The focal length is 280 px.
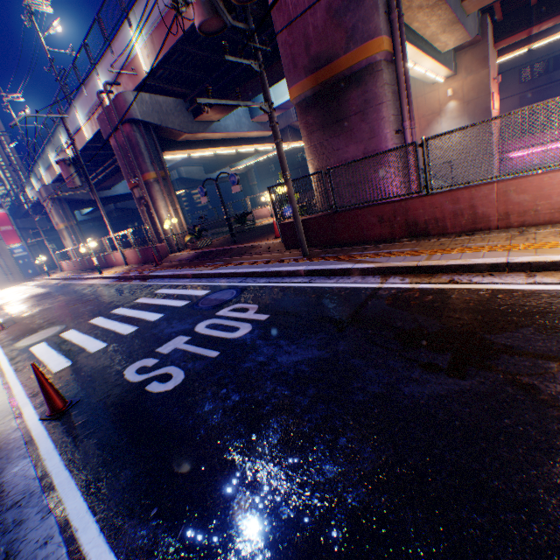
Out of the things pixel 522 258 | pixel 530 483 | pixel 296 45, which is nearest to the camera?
pixel 530 483

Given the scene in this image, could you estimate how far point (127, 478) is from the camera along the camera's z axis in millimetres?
2738

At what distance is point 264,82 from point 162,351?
273 inches

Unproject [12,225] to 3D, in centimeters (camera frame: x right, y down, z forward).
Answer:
(-3640, -745, 3812)

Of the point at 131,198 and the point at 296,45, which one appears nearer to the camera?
the point at 296,45

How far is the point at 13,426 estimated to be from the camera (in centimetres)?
415

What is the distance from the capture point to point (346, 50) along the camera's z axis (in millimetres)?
7875

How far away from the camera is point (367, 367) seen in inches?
131

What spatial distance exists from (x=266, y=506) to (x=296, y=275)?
570 centimetres

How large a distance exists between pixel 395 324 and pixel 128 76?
1920 cm

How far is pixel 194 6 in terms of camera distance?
6488mm

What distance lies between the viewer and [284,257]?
913 centimetres

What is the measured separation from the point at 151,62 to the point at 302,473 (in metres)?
18.1

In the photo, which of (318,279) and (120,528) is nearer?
(120,528)

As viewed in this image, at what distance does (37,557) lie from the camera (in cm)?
222

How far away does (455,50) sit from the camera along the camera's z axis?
18688 millimetres

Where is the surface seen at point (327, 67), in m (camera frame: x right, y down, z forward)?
(1.42, -6.32, 8.34)

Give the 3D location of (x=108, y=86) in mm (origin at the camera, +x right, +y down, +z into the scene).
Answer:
(-10281, -11648, 16828)

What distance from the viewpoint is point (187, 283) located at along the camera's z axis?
409 inches

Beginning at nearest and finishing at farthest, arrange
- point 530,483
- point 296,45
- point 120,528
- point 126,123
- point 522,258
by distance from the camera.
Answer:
point 530,483 < point 120,528 < point 522,258 < point 296,45 < point 126,123

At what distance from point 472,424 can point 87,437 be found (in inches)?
166

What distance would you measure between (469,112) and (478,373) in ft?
78.8

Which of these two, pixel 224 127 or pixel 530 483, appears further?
pixel 224 127
